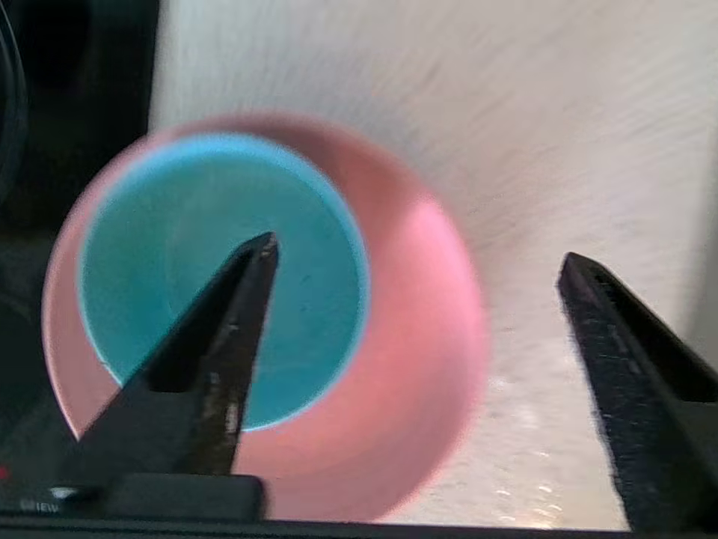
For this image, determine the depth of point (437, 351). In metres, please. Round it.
0.23 metres.

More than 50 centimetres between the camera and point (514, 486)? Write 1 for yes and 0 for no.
0

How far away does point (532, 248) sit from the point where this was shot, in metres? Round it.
0.23 metres.

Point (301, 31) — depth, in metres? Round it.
0.22 metres.

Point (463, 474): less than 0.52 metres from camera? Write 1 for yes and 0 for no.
1

